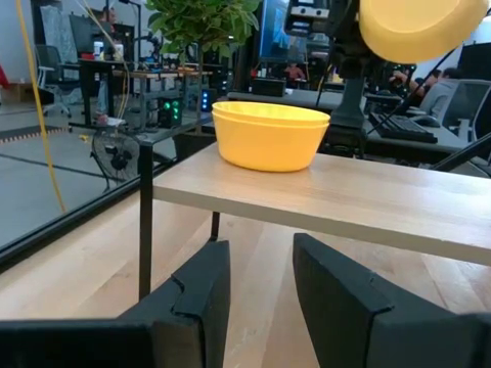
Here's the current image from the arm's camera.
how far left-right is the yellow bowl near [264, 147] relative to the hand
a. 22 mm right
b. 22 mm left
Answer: a.
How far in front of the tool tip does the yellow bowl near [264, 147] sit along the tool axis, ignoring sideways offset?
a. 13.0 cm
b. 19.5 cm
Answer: b.
